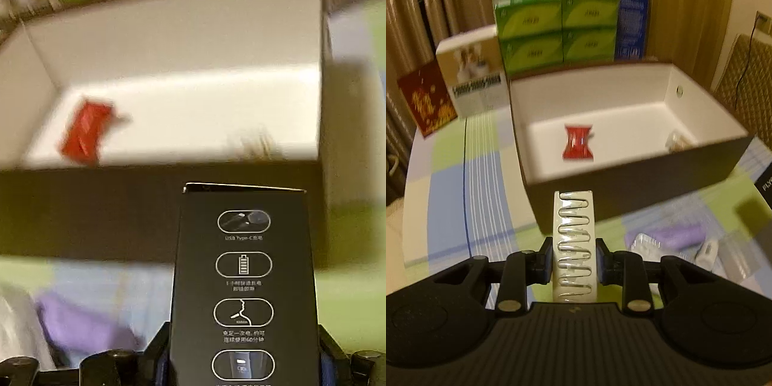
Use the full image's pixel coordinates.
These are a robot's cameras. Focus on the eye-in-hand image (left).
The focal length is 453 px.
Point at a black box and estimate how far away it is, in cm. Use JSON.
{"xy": [244, 322], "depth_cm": 10.6}
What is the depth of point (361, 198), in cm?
34.9
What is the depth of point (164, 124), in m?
0.44
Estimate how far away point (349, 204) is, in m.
0.35
